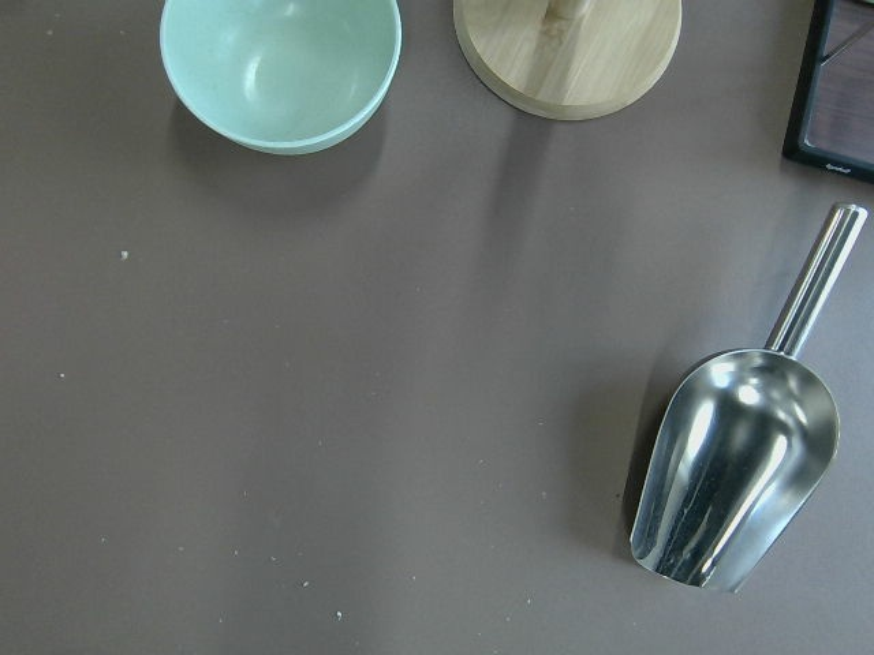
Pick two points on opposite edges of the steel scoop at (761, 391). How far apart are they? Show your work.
True span: about 8.3 cm
Endpoints: (707, 358), (838, 438)
Apparent span = sqrt((838 - 707)^2 + (438 - 358)^2) = 153 px
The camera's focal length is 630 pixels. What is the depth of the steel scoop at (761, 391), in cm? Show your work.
Distance = focal length * true span / apparent span = 630 * 8.3 / 153 = 34.2 cm
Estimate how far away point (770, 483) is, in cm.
36.1
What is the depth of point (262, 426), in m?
0.38
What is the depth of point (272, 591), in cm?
37.5
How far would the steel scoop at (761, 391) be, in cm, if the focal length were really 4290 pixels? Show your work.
Distance = focal length * true span / apparent span = 4290 * 8.3 / 153 = 232.7 cm
